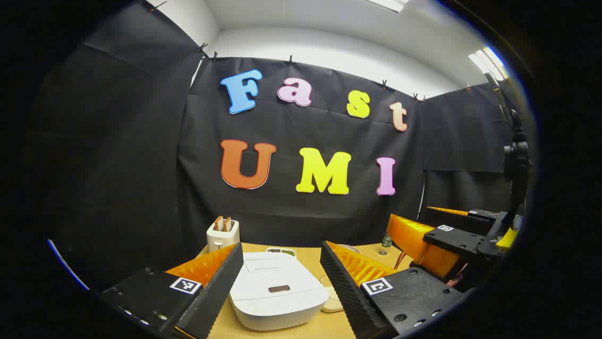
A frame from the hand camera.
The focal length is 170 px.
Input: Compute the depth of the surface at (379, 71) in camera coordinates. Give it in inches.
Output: 40.9 in
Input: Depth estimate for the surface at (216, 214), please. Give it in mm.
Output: 806 mm
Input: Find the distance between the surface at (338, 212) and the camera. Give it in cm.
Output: 95.7 cm
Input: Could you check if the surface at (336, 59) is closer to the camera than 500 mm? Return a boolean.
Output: false
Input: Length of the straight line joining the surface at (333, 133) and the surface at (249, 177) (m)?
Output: 0.562 m
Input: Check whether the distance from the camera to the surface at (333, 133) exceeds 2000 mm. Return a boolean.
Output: false
